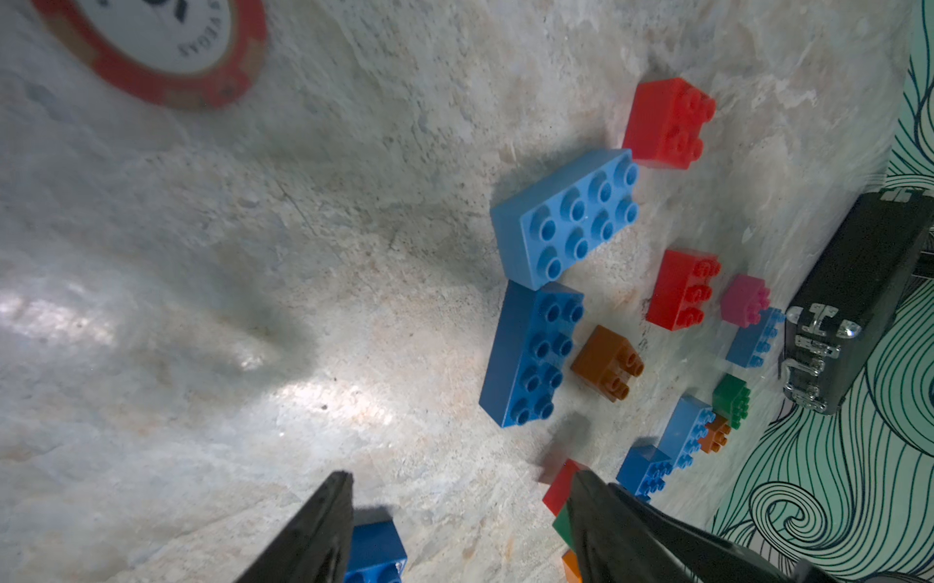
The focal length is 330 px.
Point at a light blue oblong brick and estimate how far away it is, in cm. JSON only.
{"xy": [566, 212], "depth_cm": 12.6}
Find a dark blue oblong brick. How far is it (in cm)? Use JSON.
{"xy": [533, 352], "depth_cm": 14.3}
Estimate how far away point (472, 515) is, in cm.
19.9
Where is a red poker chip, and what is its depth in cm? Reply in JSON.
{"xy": [156, 50], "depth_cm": 7.1}
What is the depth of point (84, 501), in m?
0.092
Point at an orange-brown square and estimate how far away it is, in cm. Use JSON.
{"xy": [605, 360], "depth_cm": 19.2}
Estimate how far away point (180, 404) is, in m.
0.097
